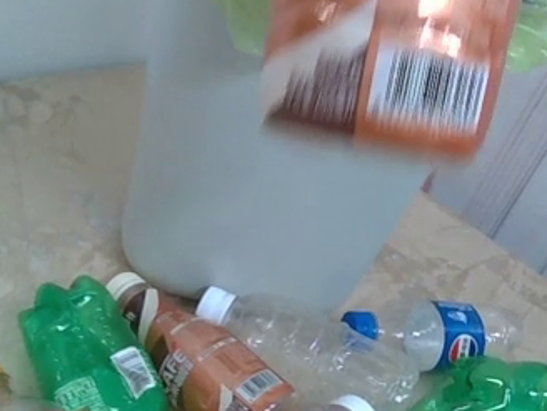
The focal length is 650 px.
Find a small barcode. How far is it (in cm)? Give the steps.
Pixel: (422, 86)
Edges: (422, 123), (435, 54)
Size in the image = √((435 - 422)² + (123 - 54)²) = 70 px
Real size ≈ 1.5 cm
Distance = focal length × real size / size in the image = 650 × 1.5 / 70 = 13.9 cm
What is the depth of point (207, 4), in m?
0.351
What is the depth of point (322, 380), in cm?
44.2
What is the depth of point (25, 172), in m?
0.572
